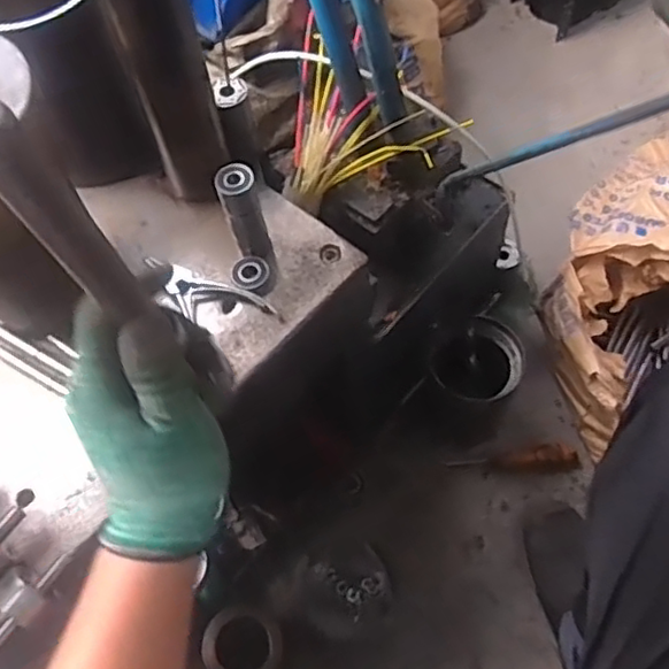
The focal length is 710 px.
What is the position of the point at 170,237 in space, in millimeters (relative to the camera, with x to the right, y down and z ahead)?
(-154, -91, 663)

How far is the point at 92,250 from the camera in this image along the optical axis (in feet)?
0.969

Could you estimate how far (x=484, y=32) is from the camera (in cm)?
140.9

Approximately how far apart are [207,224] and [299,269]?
0.351 ft

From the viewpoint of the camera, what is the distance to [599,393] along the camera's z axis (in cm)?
88.3

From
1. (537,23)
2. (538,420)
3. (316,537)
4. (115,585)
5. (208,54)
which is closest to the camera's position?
(115,585)

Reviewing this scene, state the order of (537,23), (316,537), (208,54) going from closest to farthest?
(208,54), (316,537), (537,23)

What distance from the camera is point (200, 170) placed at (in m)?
0.660

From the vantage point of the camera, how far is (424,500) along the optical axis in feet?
3.150

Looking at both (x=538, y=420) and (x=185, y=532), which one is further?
(x=538, y=420)

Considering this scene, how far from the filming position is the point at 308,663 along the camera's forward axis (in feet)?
2.869

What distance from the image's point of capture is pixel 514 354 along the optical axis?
2.950 feet

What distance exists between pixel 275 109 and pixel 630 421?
0.534 meters

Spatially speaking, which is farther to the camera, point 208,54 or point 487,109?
point 487,109

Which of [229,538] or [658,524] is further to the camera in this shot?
[229,538]

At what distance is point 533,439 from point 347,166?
0.498 meters

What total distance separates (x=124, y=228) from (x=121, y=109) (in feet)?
0.356

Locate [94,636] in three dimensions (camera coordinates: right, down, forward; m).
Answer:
(-0.118, 0.148, 0.346)

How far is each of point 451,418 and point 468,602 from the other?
0.806 feet

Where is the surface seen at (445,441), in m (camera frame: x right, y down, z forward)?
(0.156, 0.151, 0.993)

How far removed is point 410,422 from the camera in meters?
0.996

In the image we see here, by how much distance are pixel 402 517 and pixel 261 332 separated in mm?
448

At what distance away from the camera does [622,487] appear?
20.99 inches
